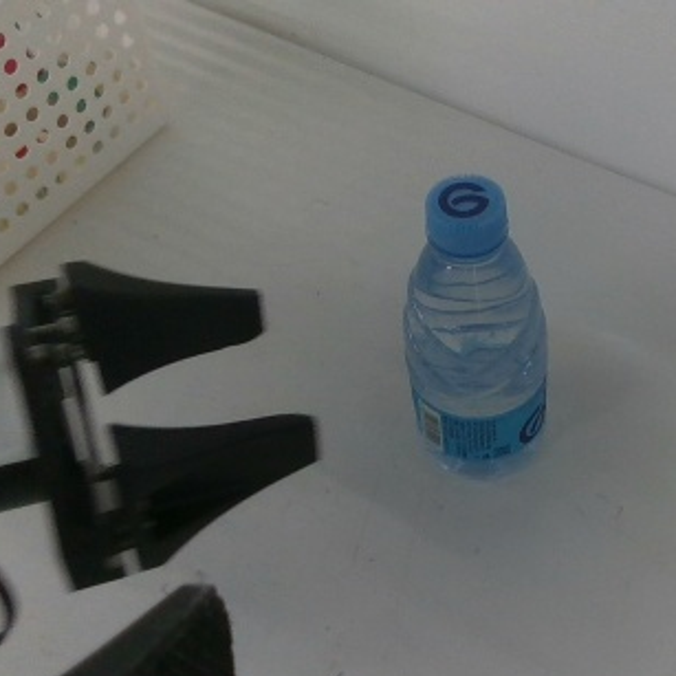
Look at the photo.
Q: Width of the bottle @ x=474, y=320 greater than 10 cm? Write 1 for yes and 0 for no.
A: 0
